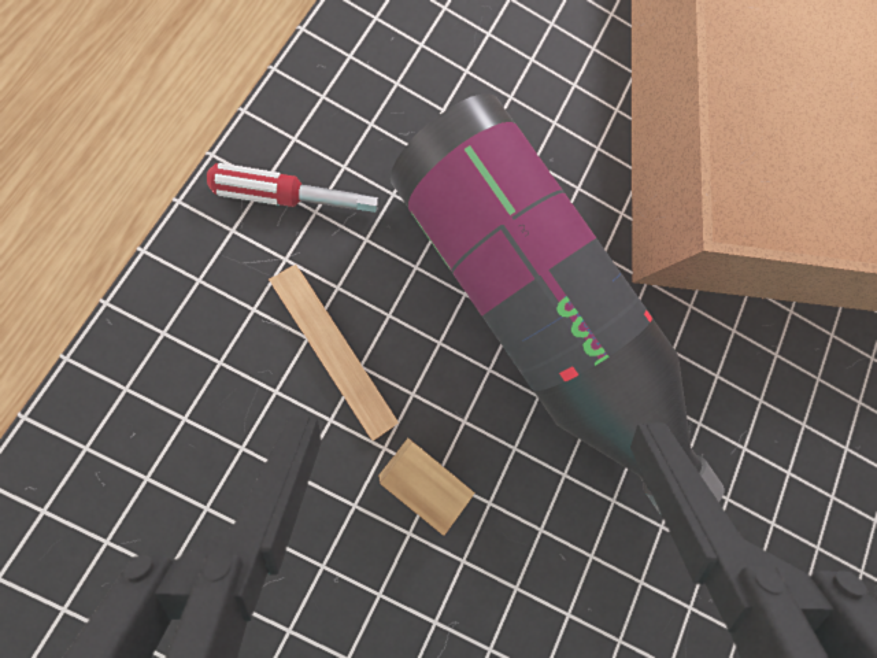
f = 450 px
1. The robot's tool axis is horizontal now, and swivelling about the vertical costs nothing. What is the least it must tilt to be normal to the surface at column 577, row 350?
Approx. 58°
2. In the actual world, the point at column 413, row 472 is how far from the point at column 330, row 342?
Approx. 72 millimeters
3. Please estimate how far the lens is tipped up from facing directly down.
Approx. 13°
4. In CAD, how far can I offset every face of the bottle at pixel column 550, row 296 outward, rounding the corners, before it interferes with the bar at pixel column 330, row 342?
Approx. 60 millimeters
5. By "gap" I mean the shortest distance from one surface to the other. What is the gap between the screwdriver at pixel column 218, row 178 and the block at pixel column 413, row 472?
Approx. 113 millimeters
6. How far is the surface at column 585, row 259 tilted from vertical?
Approx. 75°
